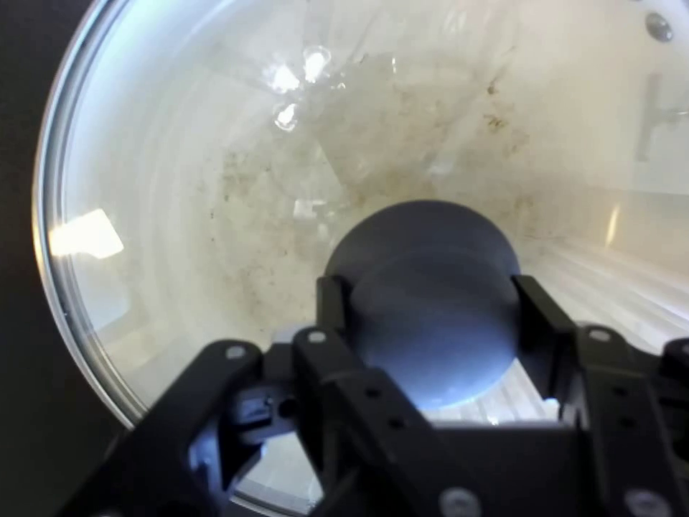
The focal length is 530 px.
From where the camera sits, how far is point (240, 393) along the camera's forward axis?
0.108 m

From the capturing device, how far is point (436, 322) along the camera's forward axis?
15.3 centimetres

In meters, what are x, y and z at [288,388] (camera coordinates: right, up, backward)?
(-0.012, -0.029, -0.116)

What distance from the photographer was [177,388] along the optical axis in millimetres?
103

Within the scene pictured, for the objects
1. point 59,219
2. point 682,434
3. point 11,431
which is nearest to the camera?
point 682,434

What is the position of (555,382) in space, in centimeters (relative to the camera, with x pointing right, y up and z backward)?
(5.4, -3.2, -13.7)

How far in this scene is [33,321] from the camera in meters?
0.285

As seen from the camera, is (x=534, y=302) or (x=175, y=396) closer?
(x=175, y=396)

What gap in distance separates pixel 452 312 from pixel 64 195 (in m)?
0.153

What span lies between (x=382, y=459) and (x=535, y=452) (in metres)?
0.030

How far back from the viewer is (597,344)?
124mm

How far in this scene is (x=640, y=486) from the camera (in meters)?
0.073

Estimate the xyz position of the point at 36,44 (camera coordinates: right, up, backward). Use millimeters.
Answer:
(-139, 97, -236)

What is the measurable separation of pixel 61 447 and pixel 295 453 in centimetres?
18.0

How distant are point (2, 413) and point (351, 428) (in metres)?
0.302

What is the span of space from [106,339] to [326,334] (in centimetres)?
13.8

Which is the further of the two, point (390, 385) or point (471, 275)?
point (471, 275)

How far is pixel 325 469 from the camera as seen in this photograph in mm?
108

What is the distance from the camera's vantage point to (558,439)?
0.095m

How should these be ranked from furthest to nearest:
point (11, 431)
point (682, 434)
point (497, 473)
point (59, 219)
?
point (11, 431) > point (59, 219) > point (682, 434) > point (497, 473)

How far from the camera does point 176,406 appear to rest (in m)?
0.098

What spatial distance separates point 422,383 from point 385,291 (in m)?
0.029

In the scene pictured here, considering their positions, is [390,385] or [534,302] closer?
[390,385]
